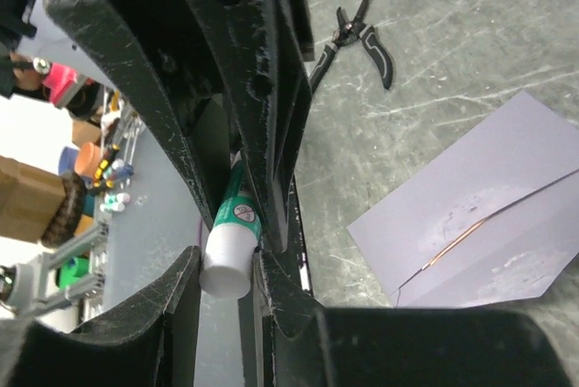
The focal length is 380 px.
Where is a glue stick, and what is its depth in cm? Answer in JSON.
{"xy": [231, 245], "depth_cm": 13.9}
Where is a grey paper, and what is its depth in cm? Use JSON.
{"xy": [518, 180], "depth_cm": 34.2}
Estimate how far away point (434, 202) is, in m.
0.39
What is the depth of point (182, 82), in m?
0.14
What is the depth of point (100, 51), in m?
0.12
